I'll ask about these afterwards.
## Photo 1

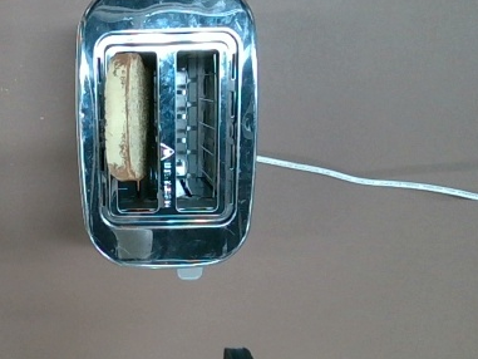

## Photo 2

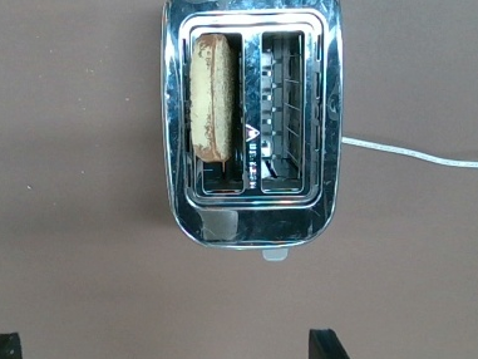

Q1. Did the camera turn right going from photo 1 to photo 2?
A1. no

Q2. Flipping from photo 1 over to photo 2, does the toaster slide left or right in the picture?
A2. right

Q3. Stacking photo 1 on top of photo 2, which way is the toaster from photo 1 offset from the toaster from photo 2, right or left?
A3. left

